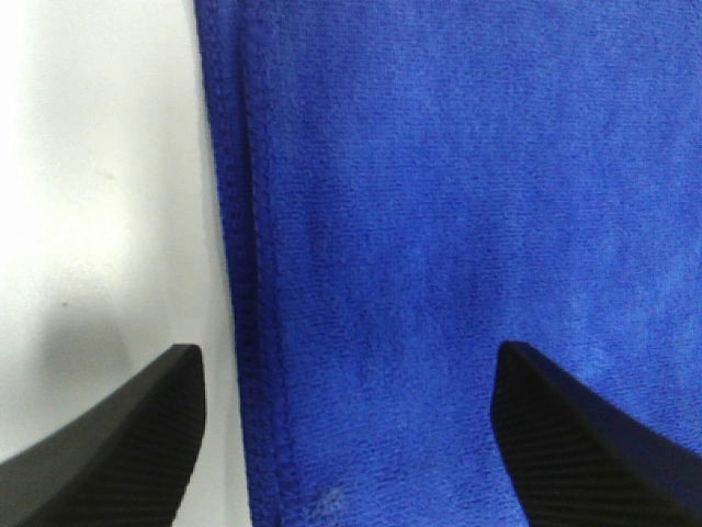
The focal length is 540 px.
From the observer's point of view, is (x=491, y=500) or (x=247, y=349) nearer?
(x=247, y=349)

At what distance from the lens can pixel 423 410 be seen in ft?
0.51

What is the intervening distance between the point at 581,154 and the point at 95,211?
0.450ft

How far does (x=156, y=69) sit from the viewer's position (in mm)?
130

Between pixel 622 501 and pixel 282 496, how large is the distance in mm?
95

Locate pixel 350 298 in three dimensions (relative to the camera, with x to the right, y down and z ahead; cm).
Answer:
(0.0, 1.6, 14.7)

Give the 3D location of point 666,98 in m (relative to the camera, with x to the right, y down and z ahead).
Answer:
(0.101, -0.045, 0.175)

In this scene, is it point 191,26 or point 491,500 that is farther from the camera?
point 491,500

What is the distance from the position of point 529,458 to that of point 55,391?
10.6cm

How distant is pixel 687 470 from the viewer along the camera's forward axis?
7.2 centimetres

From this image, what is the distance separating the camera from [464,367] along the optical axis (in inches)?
6.25

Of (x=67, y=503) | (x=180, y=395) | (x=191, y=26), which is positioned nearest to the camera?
(x=67, y=503)

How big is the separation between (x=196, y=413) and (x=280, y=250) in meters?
0.04

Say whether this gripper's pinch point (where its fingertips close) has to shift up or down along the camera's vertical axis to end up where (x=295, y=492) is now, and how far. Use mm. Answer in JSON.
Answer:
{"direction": "down", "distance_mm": 36}

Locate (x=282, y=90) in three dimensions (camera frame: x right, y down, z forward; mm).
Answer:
(-17, -37, 136)

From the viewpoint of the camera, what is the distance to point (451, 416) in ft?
0.52

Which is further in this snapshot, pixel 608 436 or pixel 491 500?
pixel 491 500

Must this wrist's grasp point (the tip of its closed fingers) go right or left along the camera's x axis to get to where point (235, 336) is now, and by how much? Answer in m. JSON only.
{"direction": "left", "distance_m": 0.029}

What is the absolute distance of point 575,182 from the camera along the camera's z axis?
16.6 cm

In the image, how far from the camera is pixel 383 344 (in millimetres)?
151

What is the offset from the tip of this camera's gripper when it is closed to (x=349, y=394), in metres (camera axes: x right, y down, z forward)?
(0.000, 0.011, 0.028)

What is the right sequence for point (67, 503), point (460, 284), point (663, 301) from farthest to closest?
point (663, 301), point (460, 284), point (67, 503)

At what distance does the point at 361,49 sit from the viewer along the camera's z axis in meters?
0.14

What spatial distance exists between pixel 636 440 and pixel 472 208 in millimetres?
86

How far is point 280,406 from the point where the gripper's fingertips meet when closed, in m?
0.03

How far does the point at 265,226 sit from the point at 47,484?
78mm

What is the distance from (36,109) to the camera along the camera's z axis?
0.404ft
